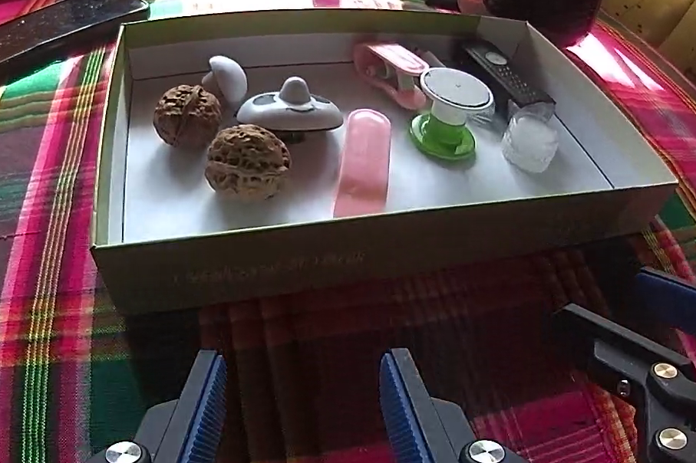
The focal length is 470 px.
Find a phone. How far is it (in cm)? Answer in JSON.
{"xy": [1, 55], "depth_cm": 23.5}
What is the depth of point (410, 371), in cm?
10.7
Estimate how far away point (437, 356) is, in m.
0.15
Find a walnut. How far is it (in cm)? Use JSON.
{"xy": [248, 159], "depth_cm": 16.2}
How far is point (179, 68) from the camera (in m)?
0.23
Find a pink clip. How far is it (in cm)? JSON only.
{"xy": [393, 69], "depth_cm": 22.5}
